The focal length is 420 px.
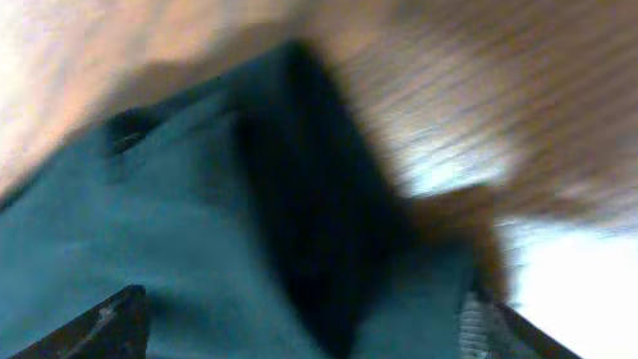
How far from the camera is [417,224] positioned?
12.1 cm

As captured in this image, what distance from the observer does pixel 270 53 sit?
12.2 centimetres

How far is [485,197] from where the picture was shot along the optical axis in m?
0.111

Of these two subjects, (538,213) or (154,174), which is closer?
(538,213)

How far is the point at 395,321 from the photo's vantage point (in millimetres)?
129

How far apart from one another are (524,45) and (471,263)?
0.192 ft

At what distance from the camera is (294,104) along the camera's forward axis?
0.120 meters

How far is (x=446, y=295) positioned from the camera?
0.121 meters

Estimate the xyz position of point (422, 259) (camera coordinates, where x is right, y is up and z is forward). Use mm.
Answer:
(30, -23, 122)

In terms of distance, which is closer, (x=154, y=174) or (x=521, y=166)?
(x=521, y=166)

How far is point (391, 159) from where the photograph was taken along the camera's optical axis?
11.8 centimetres

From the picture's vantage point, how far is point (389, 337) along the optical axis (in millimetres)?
131

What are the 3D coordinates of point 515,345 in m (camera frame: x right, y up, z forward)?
(0.034, -0.029, 0.073)

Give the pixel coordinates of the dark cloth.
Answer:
(196, 262)

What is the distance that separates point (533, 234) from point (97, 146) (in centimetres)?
15.5

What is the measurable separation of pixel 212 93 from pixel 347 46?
0.046 metres

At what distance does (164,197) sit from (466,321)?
0.102m
